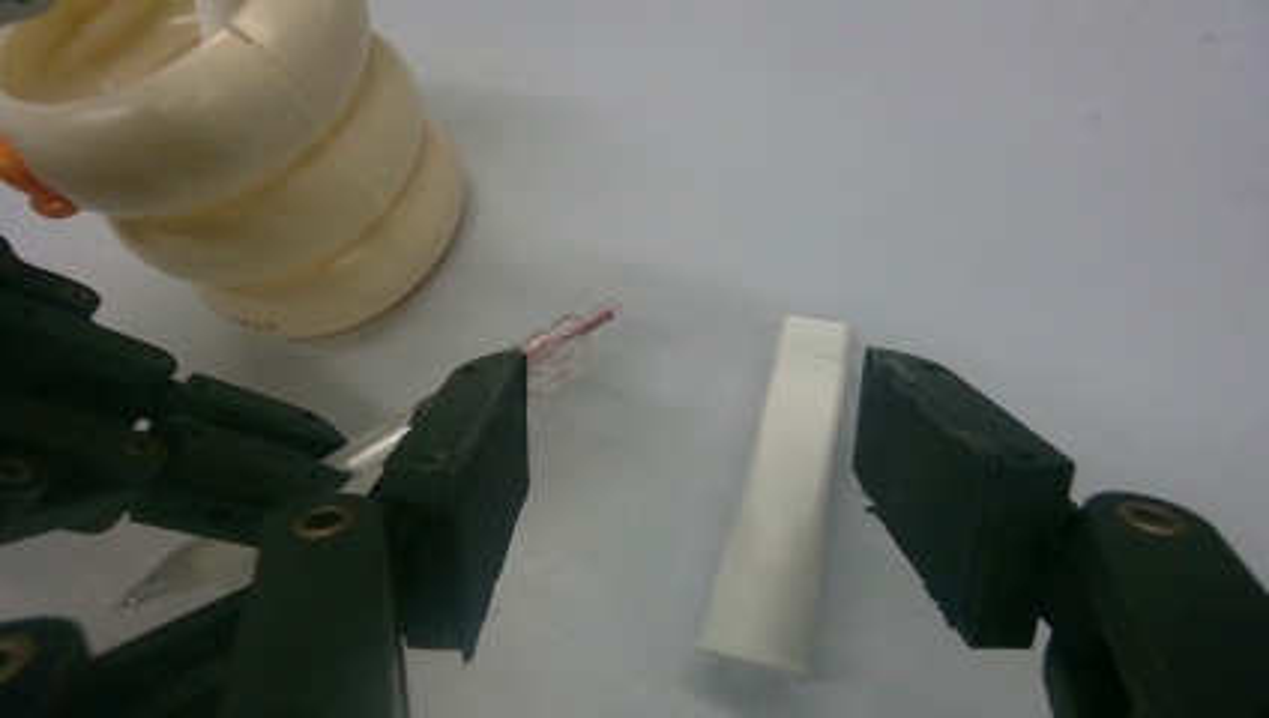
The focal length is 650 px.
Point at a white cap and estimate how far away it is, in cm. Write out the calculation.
Position in the image: (779, 501)
Edges: (752, 661), (830, 320)
Span in pixels = sqrt((830 - 752)^2 + (661 - 320)^2) = 350 px
Real span: about 8.6 cm
Distance = focal length * real span / span in pixels = 650 * 8.6 / 350 = 16.0 cm
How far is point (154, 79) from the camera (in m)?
0.15
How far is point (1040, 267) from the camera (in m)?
0.19
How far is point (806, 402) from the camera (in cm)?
16.2
